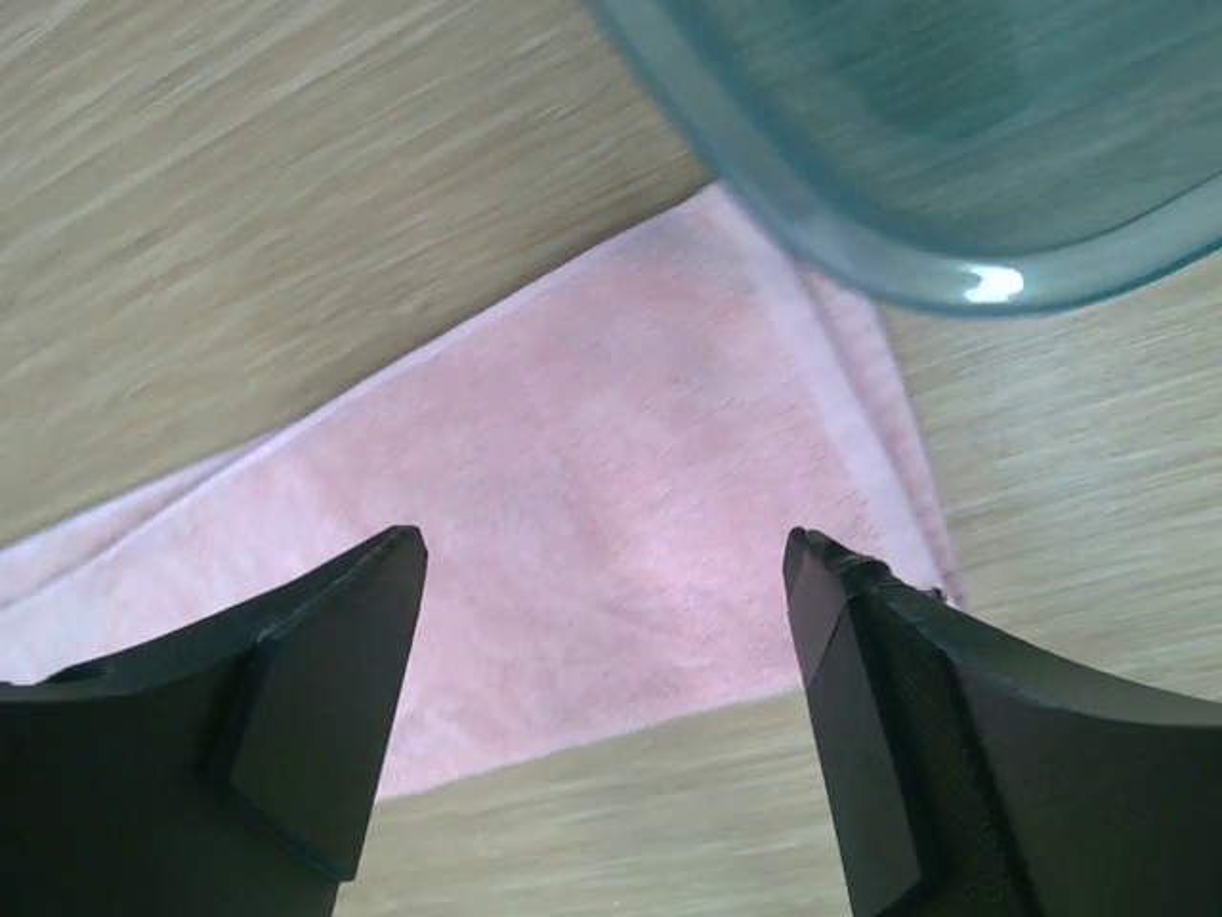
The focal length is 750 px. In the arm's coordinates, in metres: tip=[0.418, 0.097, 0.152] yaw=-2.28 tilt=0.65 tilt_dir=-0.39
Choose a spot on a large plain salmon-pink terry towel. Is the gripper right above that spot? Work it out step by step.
Large plain salmon-pink terry towel: pixel (604, 453)
Spot straight below the gripper: (691, 414)
Error right in the image ≈ -0.033 m
Error up in the image ≈ -0.018 m
Image right, in the arm's axes = (cos(yaw), sin(yaw)) = (cos(-2.28), sin(-2.28)) = (-0.651, -0.759)
Image up, in the arm's axes = (-sin(yaw), cos(yaw)) = (0.759, -0.651)
Move = error right × image right + error up × image up = -0.033 × (-0.651, -0.759) + (-0.018) × (0.759, -0.651) = (0.008, 0.037) m
New position = tip + move = (0.418, 0.097) + (0.008, 0.037) = (0.426, 0.134) m
Length of the move = √(0.008² + 0.037²) = 0.038 m
Lined up (within 0.02 m)? 0.038 ≥ 0.02, so no
